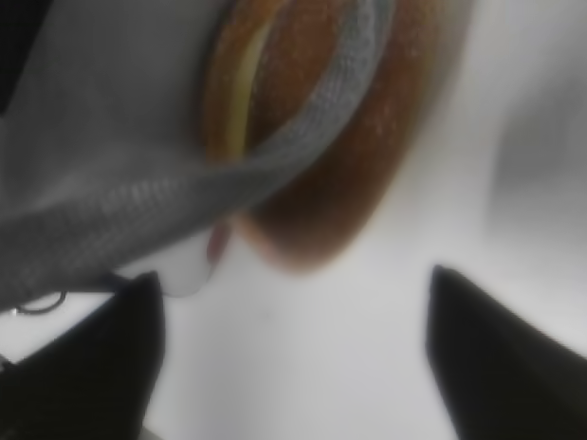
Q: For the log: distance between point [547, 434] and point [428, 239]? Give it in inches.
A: 4.4
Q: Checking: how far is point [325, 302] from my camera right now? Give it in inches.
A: 8.3
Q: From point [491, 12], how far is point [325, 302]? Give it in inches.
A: 5.2
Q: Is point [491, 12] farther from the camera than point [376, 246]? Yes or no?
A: No.
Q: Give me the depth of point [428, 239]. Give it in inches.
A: 7.0
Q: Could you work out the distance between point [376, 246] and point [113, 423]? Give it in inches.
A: 4.9
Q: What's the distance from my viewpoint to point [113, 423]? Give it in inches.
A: 3.6
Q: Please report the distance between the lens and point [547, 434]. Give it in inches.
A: 2.7
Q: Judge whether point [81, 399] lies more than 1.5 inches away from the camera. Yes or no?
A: Yes.
